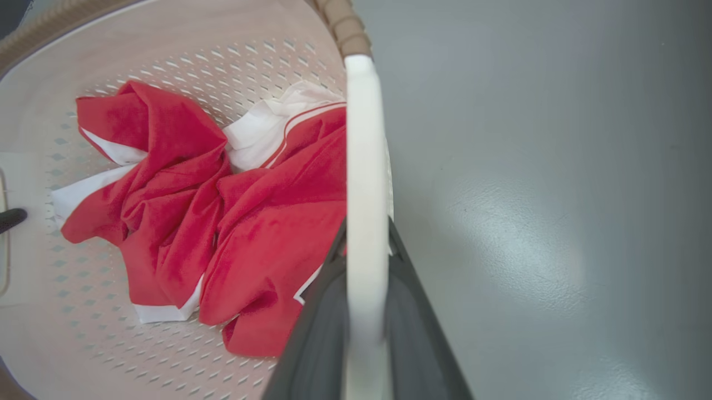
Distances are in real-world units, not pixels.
* **the spot at pixel (x=164, y=154)–the spot at pixel (x=85, y=277) distance:** 12.4 cm
* **Euclidean distance the spot at pixel (x=112, y=173) to the spot at pixel (x=255, y=232):** 11.9 cm
* **the spot at pixel (x=112, y=173) z-depth:** 19.5 cm
* **est. distance the spot at pixel (x=641, y=23) to the spot at pixel (x=87, y=173):** 52.1 cm
